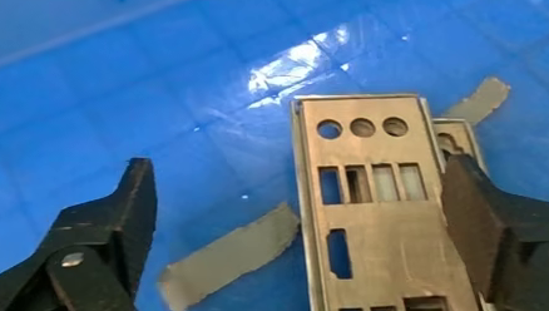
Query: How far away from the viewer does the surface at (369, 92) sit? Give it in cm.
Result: Estimated at 20.8 cm.
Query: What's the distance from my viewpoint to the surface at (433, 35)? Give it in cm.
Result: Depth: 22.8 cm.
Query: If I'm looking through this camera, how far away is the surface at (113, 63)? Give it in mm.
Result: It's roughly 214 mm from the lens.
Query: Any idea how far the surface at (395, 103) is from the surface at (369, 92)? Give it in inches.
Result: 0.8 in
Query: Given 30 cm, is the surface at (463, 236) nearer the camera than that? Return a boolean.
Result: True
